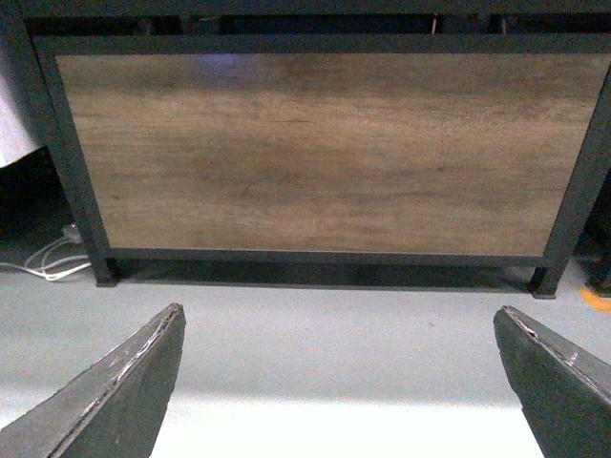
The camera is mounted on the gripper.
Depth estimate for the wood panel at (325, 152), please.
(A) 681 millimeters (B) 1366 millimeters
(A) 681 millimeters
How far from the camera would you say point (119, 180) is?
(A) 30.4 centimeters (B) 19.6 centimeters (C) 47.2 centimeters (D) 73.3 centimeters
(D) 73.3 centimeters
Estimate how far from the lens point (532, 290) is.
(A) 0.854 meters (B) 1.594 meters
(A) 0.854 meters
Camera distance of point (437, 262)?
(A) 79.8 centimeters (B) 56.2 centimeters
(A) 79.8 centimeters
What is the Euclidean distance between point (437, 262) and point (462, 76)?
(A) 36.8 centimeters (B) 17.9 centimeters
(A) 36.8 centimeters
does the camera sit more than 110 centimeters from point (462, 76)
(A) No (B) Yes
(A) No
